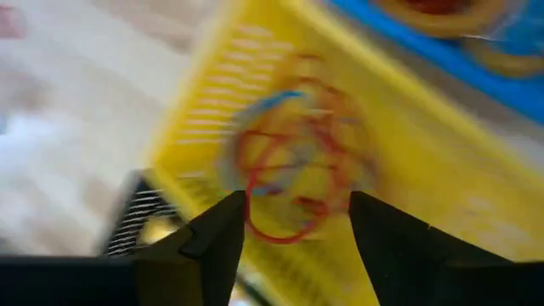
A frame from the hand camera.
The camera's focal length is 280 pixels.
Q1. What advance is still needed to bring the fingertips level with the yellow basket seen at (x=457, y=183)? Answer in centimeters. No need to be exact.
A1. 3 centimeters

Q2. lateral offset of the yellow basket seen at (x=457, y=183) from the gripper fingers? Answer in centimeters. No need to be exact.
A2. right by 8 centimeters

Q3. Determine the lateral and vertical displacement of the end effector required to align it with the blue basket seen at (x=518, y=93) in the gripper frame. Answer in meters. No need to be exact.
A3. right by 0.10 meters / up by 0.04 meters

